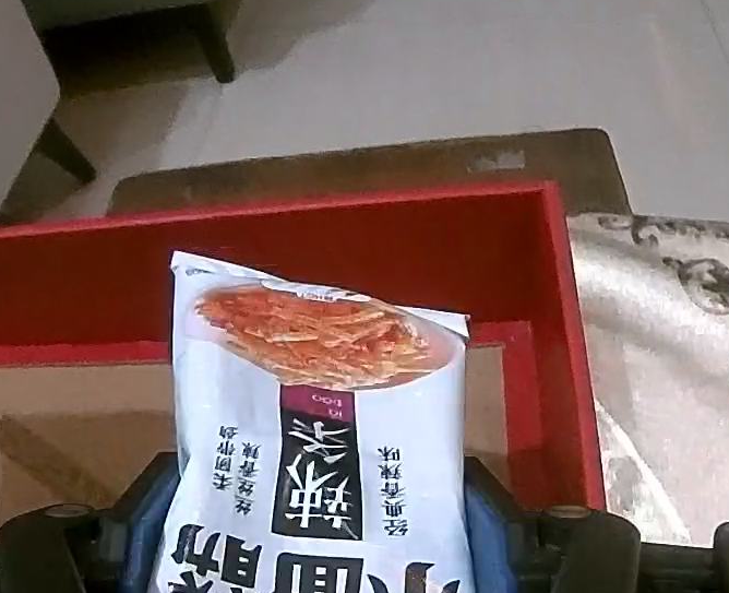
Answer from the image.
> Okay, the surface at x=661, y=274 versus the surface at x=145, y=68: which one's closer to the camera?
The surface at x=661, y=274.
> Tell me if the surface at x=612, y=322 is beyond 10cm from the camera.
Yes.
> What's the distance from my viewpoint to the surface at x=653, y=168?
74.4cm.
